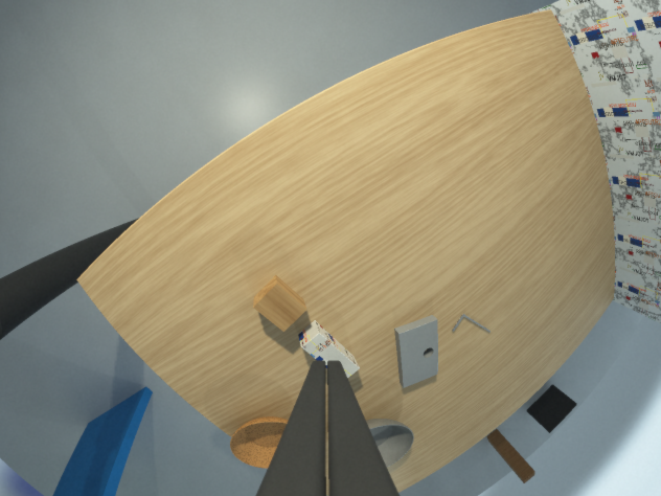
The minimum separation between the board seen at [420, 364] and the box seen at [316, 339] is 0.063 meters.
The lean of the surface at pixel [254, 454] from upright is 39°.
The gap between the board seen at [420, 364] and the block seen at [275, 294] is 0.133 meters.
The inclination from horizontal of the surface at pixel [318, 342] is 1°.
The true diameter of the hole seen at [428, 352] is 0.017 meters.
